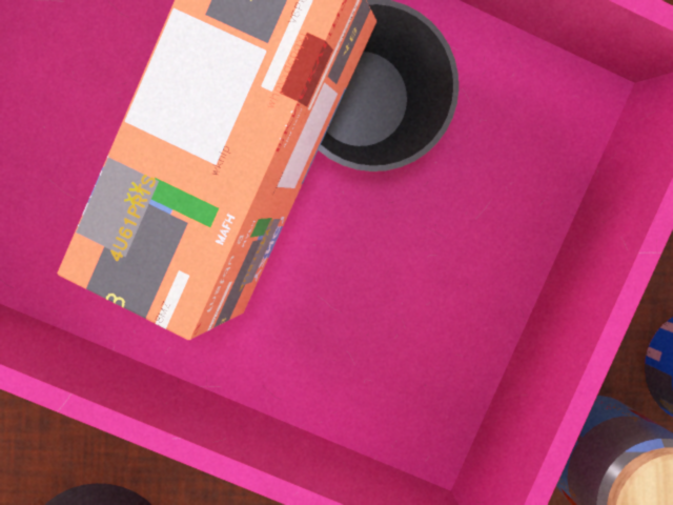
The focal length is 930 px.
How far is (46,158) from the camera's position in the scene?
55.2 cm

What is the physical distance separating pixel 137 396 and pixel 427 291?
18.9 cm

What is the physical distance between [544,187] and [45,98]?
1.002ft

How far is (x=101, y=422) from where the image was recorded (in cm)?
44.9

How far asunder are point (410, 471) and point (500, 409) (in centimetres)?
7.1

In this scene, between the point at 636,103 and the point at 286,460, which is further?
the point at 636,103

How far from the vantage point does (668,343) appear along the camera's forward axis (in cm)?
56.3

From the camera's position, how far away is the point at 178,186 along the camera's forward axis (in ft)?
1.291

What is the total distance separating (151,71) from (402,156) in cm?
15.6

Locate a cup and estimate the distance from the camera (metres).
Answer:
[394, 94], 0.560 metres

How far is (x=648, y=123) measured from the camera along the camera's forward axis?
523 mm

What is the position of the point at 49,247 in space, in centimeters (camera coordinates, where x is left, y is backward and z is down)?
(17.1, -55.6, -0.3)

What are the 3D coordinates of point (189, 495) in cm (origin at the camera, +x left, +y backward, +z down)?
(9.1, -57.7, 15.0)

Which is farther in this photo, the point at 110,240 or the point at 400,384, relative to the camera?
the point at 400,384

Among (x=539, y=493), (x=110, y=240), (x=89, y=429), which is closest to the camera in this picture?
(x=110, y=240)

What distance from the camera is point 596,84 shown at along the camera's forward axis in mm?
573

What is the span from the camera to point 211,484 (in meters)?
0.577

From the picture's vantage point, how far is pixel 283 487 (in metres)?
0.458
